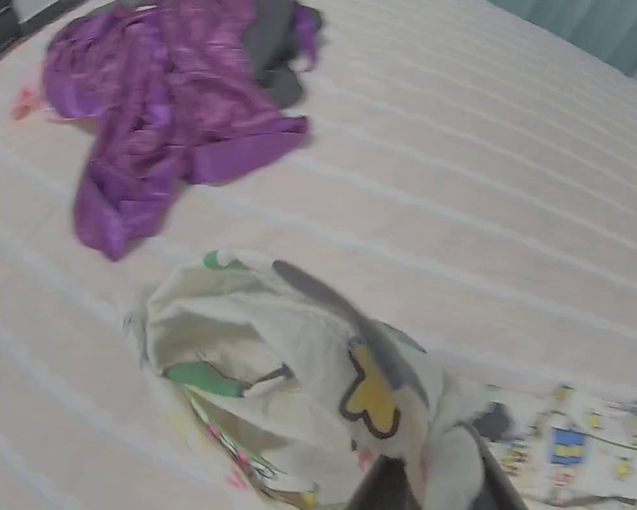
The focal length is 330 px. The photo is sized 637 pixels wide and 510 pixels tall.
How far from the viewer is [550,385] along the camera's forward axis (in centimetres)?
25.2

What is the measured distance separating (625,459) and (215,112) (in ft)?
1.78

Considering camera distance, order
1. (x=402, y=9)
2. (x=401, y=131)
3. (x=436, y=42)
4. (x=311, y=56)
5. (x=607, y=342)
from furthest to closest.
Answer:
1. (x=402, y=9)
2. (x=436, y=42)
3. (x=311, y=56)
4. (x=401, y=131)
5. (x=607, y=342)

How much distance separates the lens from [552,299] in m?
0.30

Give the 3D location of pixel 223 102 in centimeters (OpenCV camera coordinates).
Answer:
(-11.6, -17.0, 37.5)

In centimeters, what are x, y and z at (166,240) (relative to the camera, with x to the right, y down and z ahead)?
(-14.8, -1.3, 32.8)

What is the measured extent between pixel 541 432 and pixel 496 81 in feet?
1.96

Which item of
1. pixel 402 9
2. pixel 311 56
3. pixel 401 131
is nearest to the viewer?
pixel 401 131

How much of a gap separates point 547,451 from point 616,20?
5.064ft

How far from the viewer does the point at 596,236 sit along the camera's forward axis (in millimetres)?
344

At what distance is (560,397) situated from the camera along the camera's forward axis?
0.24 m

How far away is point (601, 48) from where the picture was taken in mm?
890

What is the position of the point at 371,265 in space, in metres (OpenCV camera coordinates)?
(0.049, 0.010, 0.319)

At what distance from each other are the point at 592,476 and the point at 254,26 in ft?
2.12

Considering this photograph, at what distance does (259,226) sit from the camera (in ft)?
1.11

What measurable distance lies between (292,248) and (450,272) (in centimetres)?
15.7

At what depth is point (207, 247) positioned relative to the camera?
32.5cm

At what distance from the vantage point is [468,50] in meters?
0.58

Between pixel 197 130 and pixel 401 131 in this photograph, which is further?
pixel 401 131

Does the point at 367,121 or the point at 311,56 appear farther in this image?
the point at 311,56

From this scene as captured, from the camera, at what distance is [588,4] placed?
2.599 feet

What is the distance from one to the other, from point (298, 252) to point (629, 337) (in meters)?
0.39
